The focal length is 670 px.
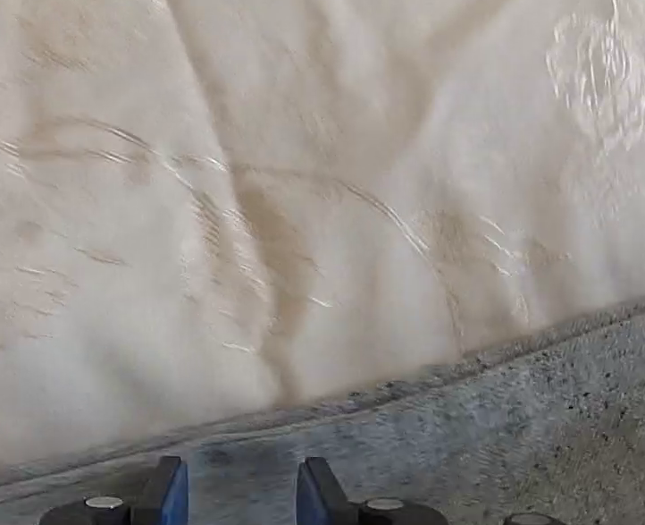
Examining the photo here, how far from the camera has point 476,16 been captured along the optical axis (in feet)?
0.827

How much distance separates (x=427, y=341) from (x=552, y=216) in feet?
0.227

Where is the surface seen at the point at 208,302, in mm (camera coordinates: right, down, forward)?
(-34, 12, 194)

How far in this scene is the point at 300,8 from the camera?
0.806 feet

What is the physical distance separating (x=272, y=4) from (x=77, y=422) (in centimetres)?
17.4

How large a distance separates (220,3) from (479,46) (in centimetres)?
10.4

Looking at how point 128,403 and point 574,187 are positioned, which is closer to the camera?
point 128,403

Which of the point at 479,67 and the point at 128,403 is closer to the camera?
the point at 128,403

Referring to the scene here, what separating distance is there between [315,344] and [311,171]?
0.059m

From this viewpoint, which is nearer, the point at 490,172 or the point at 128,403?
the point at 128,403

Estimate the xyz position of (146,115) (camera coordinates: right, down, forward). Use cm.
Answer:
(-6.1, -5.2, 21.8)

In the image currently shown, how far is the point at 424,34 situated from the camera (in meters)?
0.245

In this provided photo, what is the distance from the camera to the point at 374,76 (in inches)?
9.19

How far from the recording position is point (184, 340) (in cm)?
18.9

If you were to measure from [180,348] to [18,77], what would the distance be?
0.401 feet

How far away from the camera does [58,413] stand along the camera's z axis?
0.176 m

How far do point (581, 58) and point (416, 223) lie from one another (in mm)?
116

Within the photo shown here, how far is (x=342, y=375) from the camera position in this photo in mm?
192

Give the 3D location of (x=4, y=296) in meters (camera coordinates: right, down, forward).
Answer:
(-0.098, 0.009, 0.185)

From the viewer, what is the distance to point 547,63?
249 mm

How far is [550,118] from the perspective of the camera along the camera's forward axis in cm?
23.9
